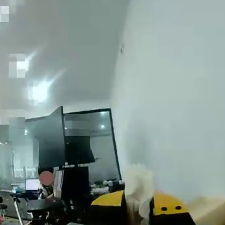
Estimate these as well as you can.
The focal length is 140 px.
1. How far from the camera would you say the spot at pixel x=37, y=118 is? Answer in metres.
2.767 m
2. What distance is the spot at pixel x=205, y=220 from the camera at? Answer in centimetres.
18.3 cm
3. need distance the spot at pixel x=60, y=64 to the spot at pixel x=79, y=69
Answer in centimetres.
29.1 cm
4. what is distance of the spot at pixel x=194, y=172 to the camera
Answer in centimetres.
40.4 cm
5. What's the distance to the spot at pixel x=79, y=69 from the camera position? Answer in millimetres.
1899 mm
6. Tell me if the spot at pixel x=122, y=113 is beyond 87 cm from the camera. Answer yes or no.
Yes
